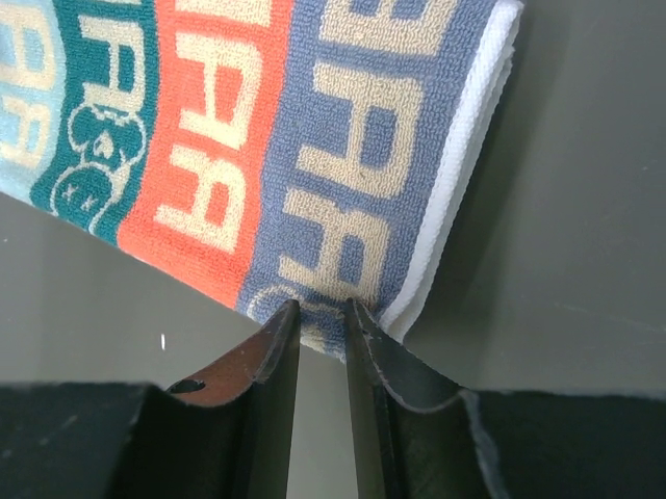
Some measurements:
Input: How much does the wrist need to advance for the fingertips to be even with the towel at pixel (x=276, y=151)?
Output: Something like 4.7cm.
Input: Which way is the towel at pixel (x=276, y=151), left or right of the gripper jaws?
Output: Left, I think.
